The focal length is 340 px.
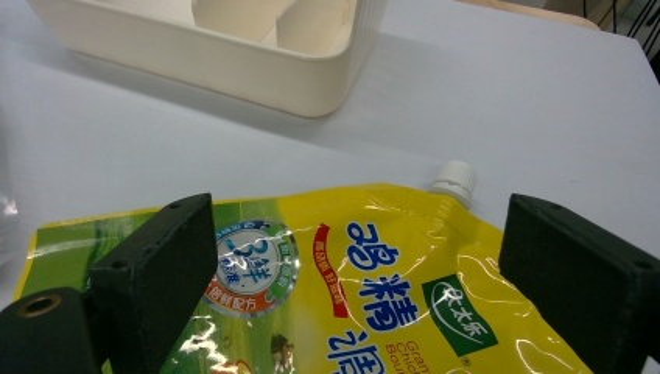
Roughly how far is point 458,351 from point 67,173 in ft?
0.676

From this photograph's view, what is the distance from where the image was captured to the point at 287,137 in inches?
8.01

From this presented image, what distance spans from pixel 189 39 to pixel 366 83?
11.8cm

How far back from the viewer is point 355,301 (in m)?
0.136

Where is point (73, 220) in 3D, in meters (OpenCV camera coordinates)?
(-0.104, 0.014, 0.136)

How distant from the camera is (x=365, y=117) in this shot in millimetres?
218

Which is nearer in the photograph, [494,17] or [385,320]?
[385,320]

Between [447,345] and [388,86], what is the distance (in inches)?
6.77

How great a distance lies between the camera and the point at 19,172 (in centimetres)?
17.7

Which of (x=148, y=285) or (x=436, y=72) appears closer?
(x=148, y=285)

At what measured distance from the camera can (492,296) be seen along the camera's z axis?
0.465 feet

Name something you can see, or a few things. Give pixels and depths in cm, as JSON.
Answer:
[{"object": "yellow spouted pouch", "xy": [374, 287], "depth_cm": 13.9}]

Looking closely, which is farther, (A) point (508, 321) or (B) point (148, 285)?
(A) point (508, 321)

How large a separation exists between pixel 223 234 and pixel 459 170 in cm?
11.4

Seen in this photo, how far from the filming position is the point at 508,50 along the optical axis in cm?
27.8

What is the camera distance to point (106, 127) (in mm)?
200

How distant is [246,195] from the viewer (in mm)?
176

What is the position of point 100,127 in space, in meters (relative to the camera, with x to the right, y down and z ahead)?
(-0.136, -0.035, 0.200)
